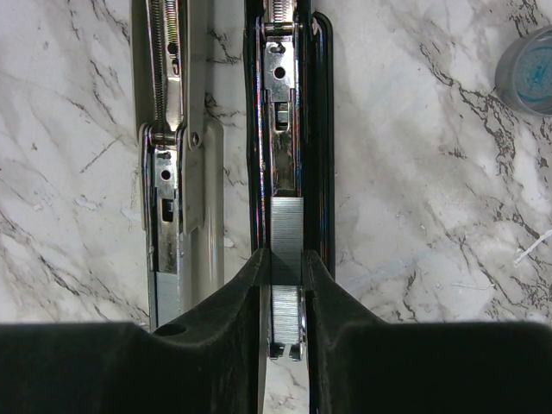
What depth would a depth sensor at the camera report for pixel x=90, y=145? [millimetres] 194
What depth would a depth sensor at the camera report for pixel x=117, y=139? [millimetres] 190
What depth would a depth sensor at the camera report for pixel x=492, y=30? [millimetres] 142
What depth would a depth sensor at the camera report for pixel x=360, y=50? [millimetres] 155
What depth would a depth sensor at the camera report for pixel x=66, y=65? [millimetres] 184
